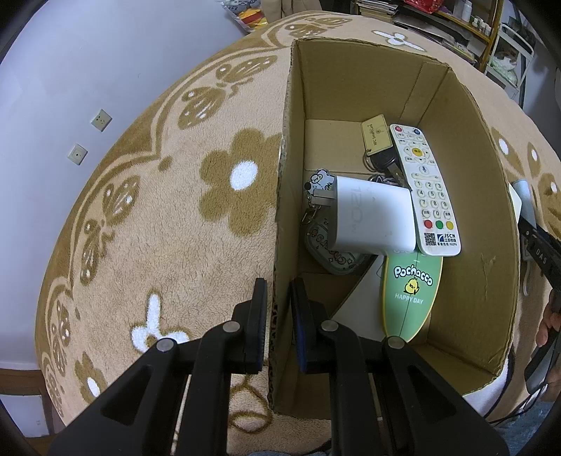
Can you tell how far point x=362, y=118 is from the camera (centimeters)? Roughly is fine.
20 cm.
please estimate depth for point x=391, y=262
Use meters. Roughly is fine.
0.15 m.
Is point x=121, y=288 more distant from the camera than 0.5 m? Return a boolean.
False
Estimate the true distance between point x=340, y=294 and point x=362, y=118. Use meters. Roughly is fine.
0.18 m.
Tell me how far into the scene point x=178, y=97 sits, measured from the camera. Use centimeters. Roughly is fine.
30 cm.
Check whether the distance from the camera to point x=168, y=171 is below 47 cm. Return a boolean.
True
